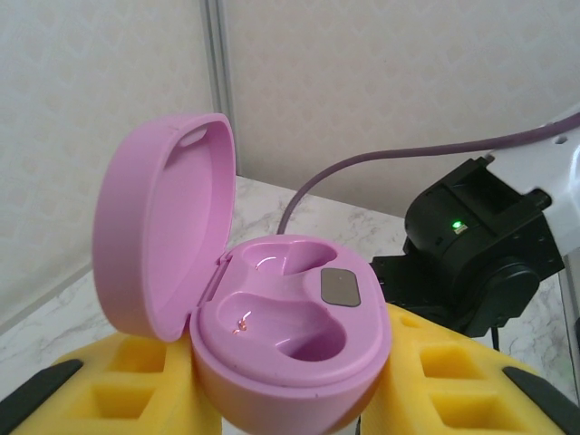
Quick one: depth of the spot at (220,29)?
Looks like 29.2 inches.

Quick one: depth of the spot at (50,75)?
Looks like 19.4 inches.

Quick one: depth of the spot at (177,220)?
Looks like 3.4 inches.

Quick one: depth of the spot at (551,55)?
Looks like 20.7 inches.

